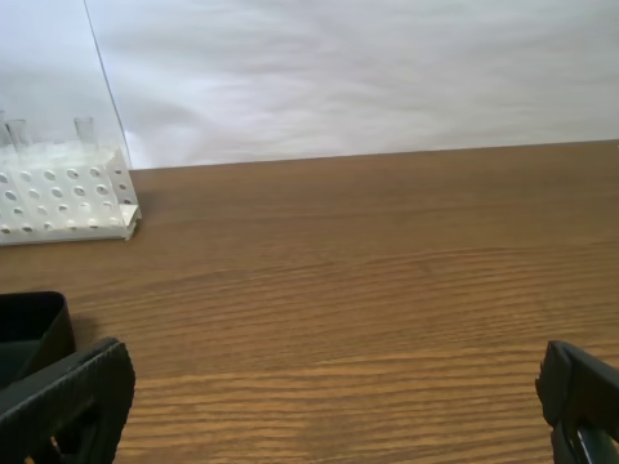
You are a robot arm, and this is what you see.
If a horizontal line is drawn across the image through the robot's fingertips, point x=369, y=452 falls below it.
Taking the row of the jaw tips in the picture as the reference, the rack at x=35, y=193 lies above it.
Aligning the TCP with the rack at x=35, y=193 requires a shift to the left.
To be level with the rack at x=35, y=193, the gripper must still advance 285 millimeters.
